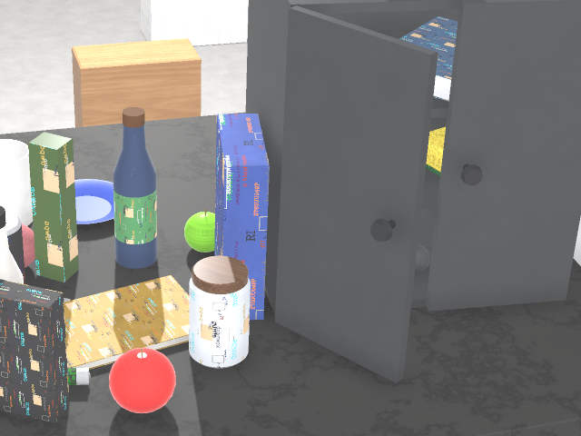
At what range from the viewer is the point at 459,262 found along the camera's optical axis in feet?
5.658

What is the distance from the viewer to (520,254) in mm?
1739

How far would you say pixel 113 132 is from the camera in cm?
220.0

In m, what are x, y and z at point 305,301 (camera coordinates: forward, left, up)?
(1.663, -0.019, -0.108)

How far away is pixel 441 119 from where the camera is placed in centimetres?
193.1

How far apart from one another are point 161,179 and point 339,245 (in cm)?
55.2

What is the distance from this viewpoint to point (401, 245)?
152.0 centimetres

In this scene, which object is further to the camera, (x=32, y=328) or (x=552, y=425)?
(x=552, y=425)

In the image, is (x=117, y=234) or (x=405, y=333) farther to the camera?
(x=117, y=234)

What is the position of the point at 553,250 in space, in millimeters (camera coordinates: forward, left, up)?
(1746, -357, -44)

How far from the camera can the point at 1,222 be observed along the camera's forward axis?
1482mm

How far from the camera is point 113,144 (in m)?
2.158

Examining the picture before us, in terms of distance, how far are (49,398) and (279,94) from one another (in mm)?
466

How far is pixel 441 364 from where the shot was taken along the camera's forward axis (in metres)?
1.653

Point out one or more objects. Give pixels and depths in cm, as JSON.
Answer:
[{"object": "bottle", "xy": [134, 196], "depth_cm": 176.5}, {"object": "jar", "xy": [219, 312], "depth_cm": 157.6}]

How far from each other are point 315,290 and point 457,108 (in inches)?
11.48

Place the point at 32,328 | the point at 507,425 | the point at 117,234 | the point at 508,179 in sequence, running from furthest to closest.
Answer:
the point at 117,234 → the point at 508,179 → the point at 507,425 → the point at 32,328

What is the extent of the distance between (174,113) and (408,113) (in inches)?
68.35
